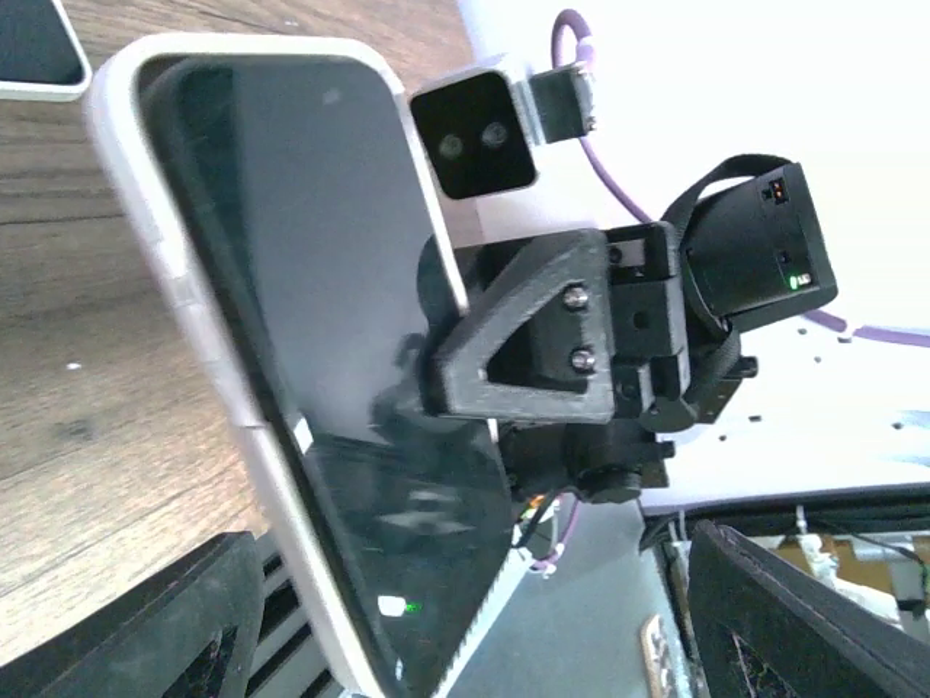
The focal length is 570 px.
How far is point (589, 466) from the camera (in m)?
0.443
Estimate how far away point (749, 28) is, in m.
0.621
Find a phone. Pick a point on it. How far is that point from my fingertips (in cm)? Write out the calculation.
Where the fingertips would meet: pixel (474, 561), depth ≈ 9.5 cm
Phone: pixel (263, 159), depth ≈ 10.9 cm
Ahead = object depth − fingertip depth = 10.9 − 9.5 = 1.4 cm
Right of the fingertips ≈ -4.0 cm
Down from the fingertips ≈ -7.2 cm
Total distance = √(ahead² + right² + down²) = √(1.4² + (-4.0)² + (-7.2)²) = 8.4 cm
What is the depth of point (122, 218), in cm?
27.7
